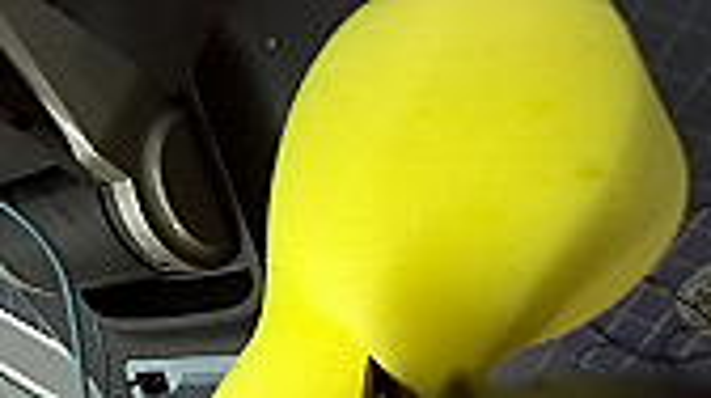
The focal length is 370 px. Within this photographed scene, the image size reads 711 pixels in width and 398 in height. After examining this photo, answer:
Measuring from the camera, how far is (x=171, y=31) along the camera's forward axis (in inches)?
12.82

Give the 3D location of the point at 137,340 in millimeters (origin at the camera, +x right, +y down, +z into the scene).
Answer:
(-218, 145, 386)

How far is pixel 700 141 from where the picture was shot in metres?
0.463

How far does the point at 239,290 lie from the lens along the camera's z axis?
31.4 centimetres

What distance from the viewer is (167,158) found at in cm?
23.0

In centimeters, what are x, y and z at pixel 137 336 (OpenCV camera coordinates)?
(-21.7, 14.0, 38.4)

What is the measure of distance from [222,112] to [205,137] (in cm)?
2.3

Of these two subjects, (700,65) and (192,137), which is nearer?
(192,137)

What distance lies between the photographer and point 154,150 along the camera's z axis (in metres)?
0.226

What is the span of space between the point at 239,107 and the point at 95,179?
0.104m

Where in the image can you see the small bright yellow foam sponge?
[454,201]

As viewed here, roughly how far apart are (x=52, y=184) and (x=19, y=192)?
0.033 m

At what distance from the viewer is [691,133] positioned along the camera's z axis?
0.461 meters

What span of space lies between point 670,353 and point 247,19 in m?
0.739

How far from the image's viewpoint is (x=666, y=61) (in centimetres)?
43.5

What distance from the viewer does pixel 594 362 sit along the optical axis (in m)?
0.599

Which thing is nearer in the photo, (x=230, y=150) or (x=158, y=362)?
(x=230, y=150)

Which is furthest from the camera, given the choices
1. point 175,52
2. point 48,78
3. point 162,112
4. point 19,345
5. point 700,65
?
point 19,345

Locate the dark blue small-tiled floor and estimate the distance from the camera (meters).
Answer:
[679,264], 0.518 meters
